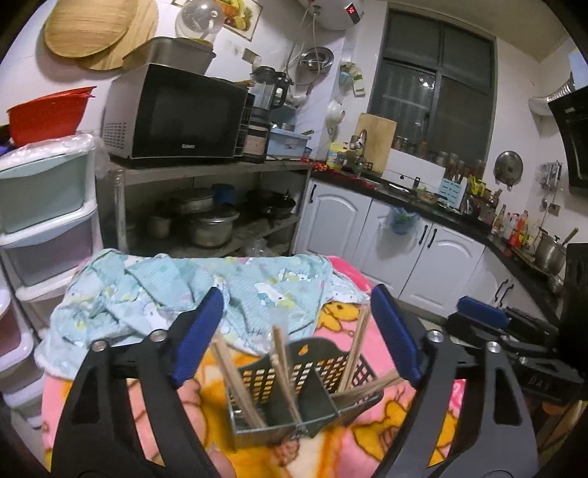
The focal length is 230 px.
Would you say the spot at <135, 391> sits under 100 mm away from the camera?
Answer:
No.
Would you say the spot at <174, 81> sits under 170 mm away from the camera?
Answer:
No.
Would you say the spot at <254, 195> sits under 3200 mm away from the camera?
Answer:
Yes.
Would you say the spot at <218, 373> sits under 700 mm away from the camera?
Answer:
Yes.
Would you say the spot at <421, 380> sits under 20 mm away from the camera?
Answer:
No.
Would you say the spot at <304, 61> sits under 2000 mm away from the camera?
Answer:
Yes.
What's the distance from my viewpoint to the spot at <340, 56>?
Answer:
That's 1342 mm.
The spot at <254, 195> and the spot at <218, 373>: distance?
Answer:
Somewhere around 1199 mm.
